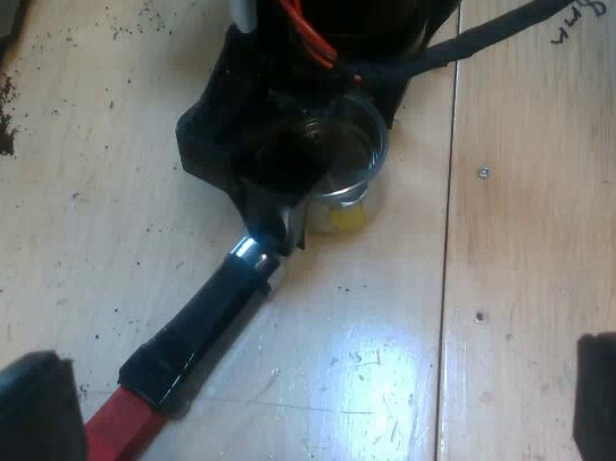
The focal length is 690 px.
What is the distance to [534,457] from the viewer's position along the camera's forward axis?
0.285 meters

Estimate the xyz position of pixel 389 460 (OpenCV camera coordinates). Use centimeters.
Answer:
(3.4, 9.6, 29.0)

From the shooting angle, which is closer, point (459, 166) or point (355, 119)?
point (355, 119)

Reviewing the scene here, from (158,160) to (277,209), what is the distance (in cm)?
10.9

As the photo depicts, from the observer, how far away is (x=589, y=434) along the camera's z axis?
0.378ft

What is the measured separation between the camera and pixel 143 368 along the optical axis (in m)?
0.283

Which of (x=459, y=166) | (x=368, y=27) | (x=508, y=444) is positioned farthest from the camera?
(x=459, y=166)

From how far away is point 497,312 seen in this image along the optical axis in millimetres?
306

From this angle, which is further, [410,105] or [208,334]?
[410,105]

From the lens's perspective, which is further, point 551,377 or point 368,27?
point 551,377

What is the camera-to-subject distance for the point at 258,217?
0.279 metres

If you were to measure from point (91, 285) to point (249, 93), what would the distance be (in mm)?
134

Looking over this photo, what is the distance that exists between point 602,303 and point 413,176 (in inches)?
3.99

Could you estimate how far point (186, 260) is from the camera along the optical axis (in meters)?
0.327

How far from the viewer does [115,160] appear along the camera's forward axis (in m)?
0.348

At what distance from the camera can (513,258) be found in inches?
12.37

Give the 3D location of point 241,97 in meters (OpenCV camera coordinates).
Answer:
(-0.024, -0.049, 0.251)

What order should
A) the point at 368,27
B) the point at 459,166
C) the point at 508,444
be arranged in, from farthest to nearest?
the point at 459,166, the point at 508,444, the point at 368,27

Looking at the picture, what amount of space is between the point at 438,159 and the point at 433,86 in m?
0.040

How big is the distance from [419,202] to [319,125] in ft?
0.229

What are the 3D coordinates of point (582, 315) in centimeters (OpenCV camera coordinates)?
(11.9, 3.7, 30.3)

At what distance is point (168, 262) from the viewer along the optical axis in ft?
1.074

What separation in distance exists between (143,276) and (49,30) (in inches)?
6.12
